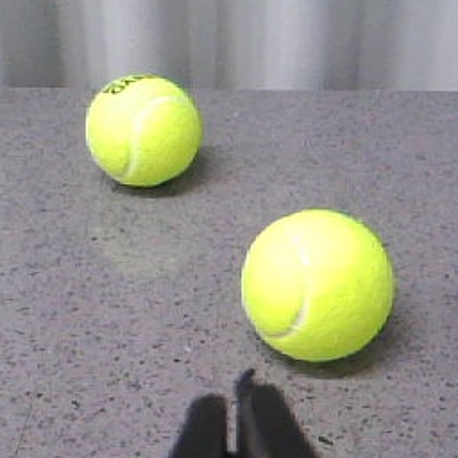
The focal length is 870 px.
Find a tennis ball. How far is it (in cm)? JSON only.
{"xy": [317, 271], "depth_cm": 36.3}
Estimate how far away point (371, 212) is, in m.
0.517
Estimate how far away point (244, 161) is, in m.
0.577
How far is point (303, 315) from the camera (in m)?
0.363
